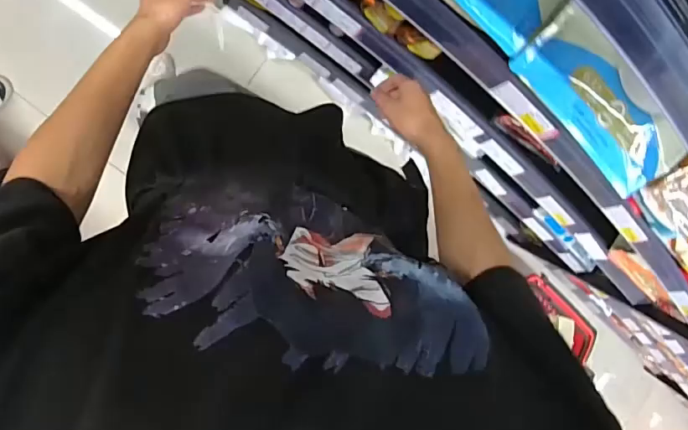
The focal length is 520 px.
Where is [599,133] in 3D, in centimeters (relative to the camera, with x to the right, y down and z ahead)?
(30.7, -8.1, 55.2)

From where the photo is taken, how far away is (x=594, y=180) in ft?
2.09

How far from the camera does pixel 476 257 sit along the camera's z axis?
51.3 cm

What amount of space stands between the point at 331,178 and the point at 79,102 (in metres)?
0.25

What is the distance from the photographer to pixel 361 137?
146.7 cm

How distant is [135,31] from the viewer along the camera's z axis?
0.47 m

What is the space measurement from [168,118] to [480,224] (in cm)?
36.1

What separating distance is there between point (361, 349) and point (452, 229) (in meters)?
0.32

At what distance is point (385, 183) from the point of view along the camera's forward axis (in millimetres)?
578

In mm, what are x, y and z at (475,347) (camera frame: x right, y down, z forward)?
(82, 80, 300)

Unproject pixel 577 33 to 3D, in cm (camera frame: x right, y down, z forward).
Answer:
(25.7, -17.4, 48.4)

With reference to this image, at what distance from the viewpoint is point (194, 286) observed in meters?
0.26

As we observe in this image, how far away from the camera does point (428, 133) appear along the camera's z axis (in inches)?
24.28

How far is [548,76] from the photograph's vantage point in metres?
0.52

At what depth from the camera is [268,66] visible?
1362 mm
